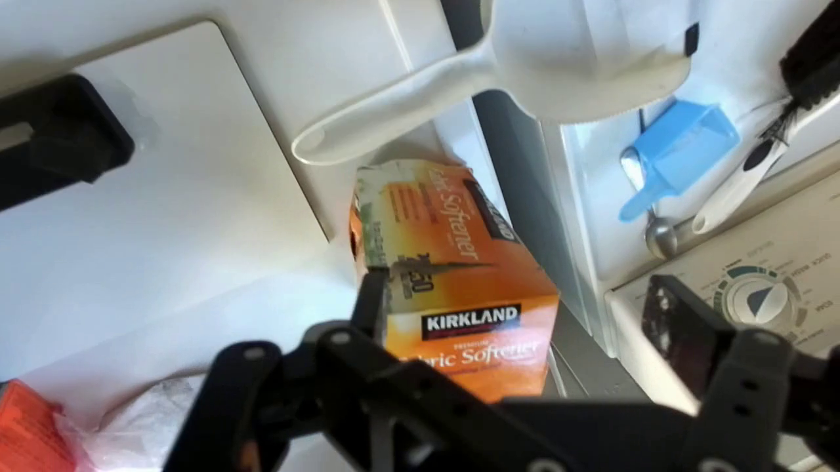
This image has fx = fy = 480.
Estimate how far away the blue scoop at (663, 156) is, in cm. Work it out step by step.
Actual size ≈ 6.8 cm
Endpoints: (642, 133), (689, 186)
Apparent size = √((689 − 642)² + (186 − 133)²) = 71 px
Distance from the camera = focal length × actual size / apparent size = 480 × 6.8 / 71 = 46.0 cm
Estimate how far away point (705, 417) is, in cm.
7.9
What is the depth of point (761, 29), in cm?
42.9
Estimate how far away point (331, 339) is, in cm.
11.3
